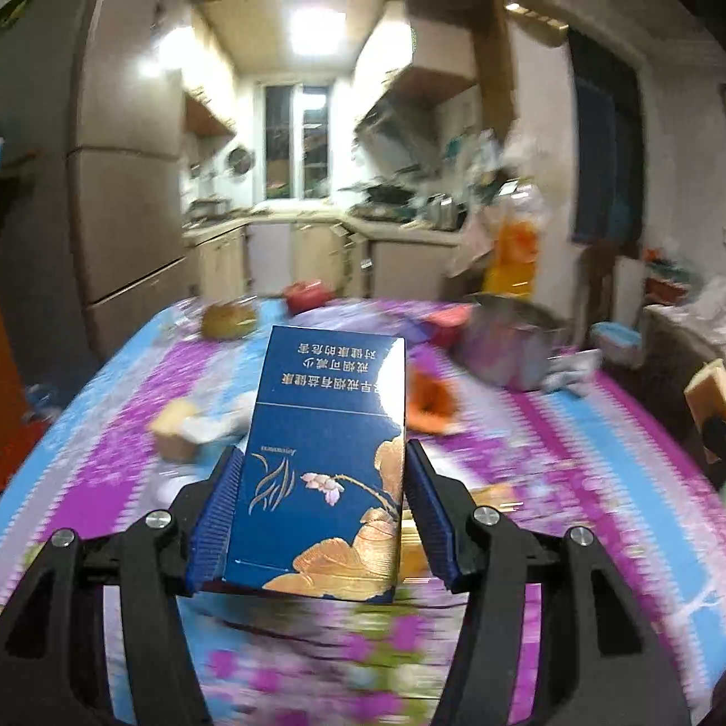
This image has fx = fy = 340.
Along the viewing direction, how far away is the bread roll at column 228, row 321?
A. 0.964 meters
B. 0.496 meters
B
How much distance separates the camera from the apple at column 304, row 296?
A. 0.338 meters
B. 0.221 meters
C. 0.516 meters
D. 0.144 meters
C
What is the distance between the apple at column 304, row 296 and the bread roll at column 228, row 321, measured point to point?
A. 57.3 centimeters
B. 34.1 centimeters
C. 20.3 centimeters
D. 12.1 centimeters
D
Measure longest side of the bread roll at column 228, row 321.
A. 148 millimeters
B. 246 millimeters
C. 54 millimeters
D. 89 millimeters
D
